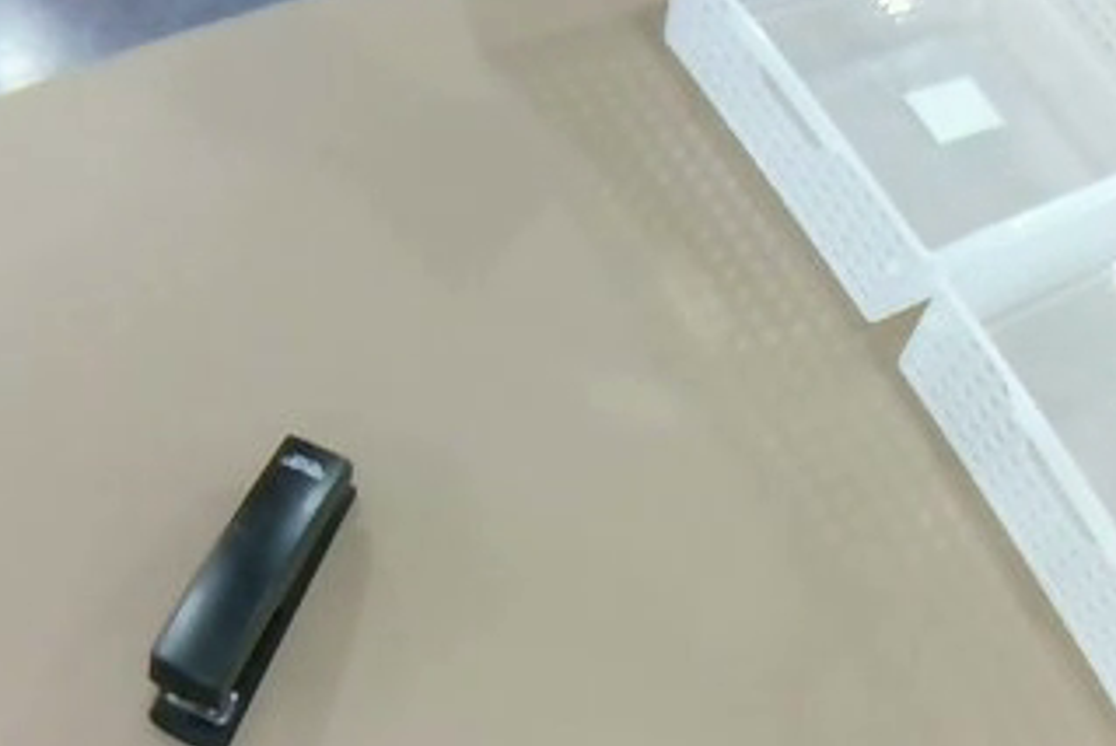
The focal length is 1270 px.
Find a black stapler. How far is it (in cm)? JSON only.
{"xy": [225, 632], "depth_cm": 42.2}
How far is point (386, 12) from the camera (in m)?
0.616
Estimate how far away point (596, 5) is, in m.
0.640
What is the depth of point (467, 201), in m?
0.576
